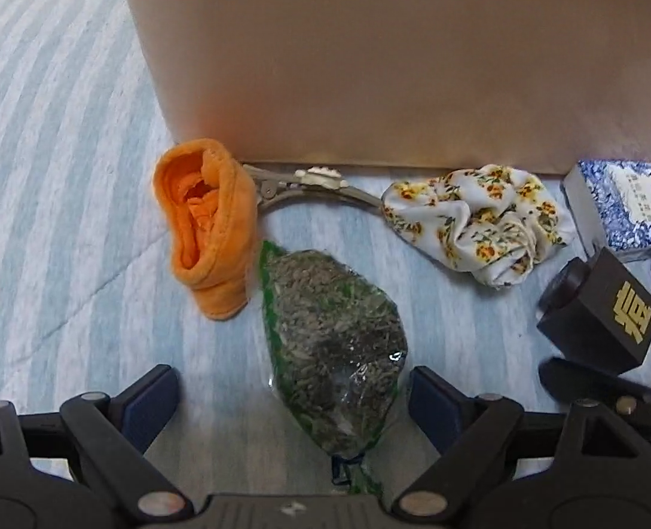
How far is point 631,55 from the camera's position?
124 millimetres

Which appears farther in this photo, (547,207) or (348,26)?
(547,207)

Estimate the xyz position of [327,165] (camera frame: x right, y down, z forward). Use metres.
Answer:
(0.001, -0.042, 0.189)

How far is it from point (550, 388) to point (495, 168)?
0.307 ft

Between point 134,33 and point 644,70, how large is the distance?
264mm

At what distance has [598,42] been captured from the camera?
12.0 centimetres

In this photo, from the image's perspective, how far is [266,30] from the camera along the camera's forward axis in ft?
0.393

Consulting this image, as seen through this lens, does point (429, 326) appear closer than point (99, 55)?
Yes

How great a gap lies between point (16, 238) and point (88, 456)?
0.135 m

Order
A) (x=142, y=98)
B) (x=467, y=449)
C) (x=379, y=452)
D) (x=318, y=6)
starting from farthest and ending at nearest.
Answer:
(x=142, y=98) > (x=379, y=452) > (x=318, y=6) > (x=467, y=449)

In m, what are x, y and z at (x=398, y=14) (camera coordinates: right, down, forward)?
(0.023, -0.073, 0.115)

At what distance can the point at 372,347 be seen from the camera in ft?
0.408

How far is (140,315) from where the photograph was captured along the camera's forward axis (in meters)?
0.152

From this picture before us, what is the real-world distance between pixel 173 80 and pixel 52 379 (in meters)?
0.117

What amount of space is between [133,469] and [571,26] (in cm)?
16.8

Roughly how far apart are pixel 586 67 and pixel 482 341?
0.111 meters

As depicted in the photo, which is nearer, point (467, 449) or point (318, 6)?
point (467, 449)

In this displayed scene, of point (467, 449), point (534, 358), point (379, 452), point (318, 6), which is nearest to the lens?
point (467, 449)

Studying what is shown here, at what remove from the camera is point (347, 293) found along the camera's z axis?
13.2 centimetres

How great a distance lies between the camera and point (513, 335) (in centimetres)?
16.4

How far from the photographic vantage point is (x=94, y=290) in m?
0.154

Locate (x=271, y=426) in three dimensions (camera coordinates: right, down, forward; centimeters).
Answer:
(-1.8, 5.4, 14.0)

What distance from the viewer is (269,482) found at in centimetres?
13.2
